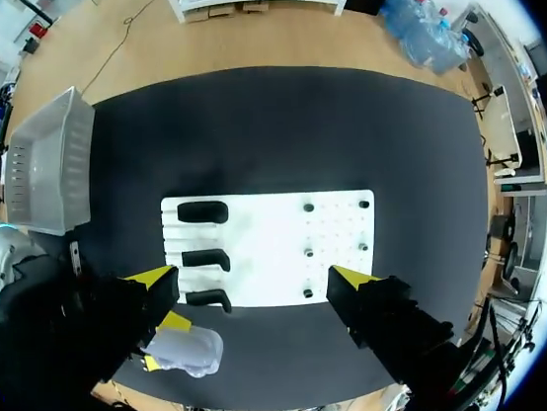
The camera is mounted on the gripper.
### Tell me the distance from the viewpoint to the spot at 266,19. I need it in centimetres. A rough figure will do.
98 cm.

### Tell me the distance from the viewpoint to the spot at 278,264. I need it in centimetres. A rough figure will do.
27 cm.

### Tell me the distance from the viewpoint to the spot at 195,38. I need it in centimetres. A rough figure will do.
98 cm.

